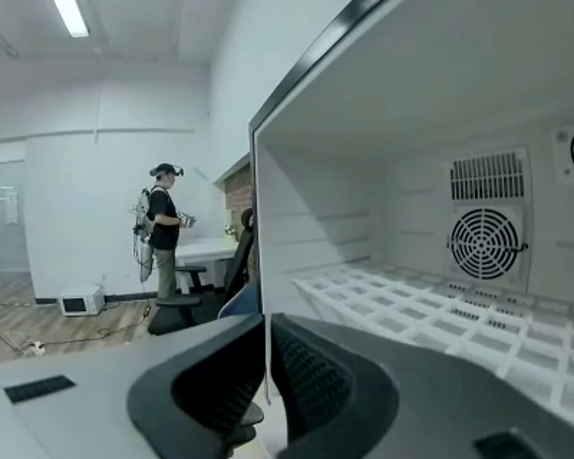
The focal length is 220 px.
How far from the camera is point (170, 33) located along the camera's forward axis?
1.725m

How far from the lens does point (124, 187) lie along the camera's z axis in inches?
82.24

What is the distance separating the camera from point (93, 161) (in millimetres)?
1884

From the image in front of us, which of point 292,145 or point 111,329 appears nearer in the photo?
point 292,145

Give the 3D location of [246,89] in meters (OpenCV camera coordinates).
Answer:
(-0.232, -0.831, 1.121)

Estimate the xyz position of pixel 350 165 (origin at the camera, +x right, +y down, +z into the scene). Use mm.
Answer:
(98, -95, 315)

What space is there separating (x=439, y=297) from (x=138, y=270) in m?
2.861

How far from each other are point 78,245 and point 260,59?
9.009ft

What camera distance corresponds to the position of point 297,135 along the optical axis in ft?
0.791

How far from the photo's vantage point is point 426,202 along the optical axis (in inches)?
10.66

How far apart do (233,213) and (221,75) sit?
4.505ft

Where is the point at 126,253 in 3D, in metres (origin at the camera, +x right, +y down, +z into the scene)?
(-1.880, 0.314, 2.180)

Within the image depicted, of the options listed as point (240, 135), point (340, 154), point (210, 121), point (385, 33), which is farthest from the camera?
point (210, 121)

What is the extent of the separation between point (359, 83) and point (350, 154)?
17.4cm

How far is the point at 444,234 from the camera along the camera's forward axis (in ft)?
0.828

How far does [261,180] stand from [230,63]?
1732mm

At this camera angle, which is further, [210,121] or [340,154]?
[210,121]

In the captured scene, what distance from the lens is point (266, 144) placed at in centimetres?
26.5

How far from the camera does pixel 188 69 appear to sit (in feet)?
7.278

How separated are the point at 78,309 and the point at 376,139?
2949mm

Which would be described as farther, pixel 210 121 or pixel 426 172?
pixel 210 121

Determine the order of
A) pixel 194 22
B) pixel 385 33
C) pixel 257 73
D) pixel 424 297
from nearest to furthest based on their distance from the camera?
pixel 385 33 < pixel 424 297 < pixel 257 73 < pixel 194 22

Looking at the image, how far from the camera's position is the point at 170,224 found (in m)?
1.664
